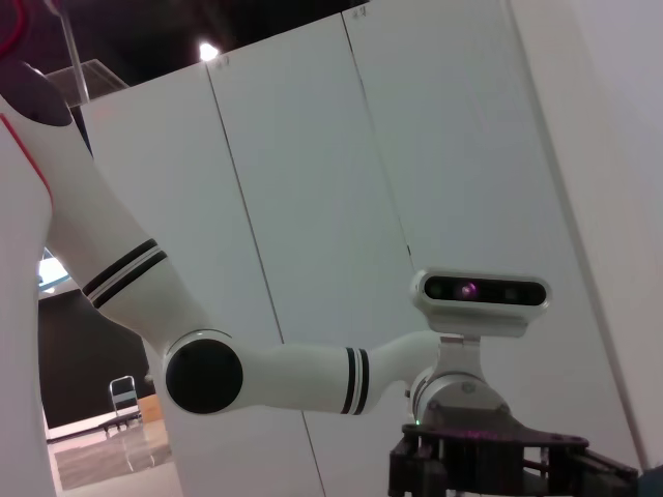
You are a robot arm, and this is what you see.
viewer distance to the surface at (336, 210): 169 centimetres
3D distance between the surface at (311, 124) and the surface at (402, 164): 27 centimetres
true distance the surface at (381, 480) to the surface at (348, 213): 71 centimetres
the surface at (311, 124) observed depth: 169 centimetres
